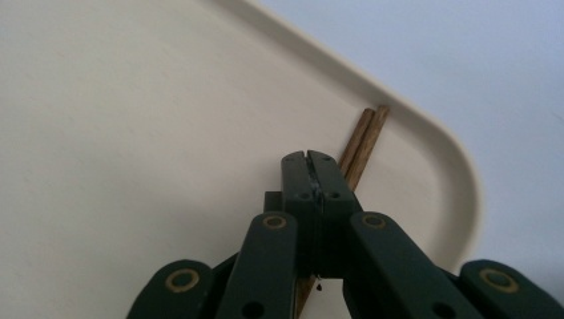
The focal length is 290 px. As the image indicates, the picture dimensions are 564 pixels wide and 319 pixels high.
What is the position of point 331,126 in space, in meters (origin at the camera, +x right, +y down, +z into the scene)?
(0.021, -0.013, 0.121)

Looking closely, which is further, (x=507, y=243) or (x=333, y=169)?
(x=507, y=243)

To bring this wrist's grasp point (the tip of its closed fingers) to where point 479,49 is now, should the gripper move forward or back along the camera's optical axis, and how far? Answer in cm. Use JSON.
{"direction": "forward", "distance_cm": 2.1}

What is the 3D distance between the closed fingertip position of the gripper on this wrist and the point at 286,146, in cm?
1.5

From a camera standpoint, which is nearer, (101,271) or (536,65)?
(101,271)

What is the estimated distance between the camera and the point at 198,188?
0.374 feet

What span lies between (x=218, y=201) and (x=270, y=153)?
0.092 feet

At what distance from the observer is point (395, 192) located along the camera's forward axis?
117 millimetres

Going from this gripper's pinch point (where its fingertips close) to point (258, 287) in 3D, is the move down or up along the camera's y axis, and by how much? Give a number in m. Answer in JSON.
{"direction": "down", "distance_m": 0.017}

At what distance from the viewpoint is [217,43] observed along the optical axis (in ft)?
0.41

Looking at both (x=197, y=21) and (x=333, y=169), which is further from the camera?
(x=197, y=21)

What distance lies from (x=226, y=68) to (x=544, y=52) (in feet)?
0.49

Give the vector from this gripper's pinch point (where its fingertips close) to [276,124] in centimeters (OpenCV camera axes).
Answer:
(-1.1, -2.1, 0.7)

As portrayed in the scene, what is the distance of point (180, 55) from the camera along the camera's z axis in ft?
0.40

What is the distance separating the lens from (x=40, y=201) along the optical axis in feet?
0.36

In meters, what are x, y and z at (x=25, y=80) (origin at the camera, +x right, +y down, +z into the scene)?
(-0.104, -0.032, 0.117)

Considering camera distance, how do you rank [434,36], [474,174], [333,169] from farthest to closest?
[434,36] → [474,174] → [333,169]

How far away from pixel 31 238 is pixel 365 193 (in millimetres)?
129

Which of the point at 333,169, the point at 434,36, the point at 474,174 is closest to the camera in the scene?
the point at 333,169

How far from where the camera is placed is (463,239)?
112 mm

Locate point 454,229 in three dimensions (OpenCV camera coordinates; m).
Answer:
(0.068, 0.028, 0.113)

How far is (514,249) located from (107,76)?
0.18 m

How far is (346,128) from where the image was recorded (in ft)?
0.40

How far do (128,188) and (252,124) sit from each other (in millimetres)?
55

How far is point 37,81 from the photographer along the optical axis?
117 millimetres

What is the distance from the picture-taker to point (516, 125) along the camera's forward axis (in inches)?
5.06

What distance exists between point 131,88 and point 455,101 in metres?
0.14
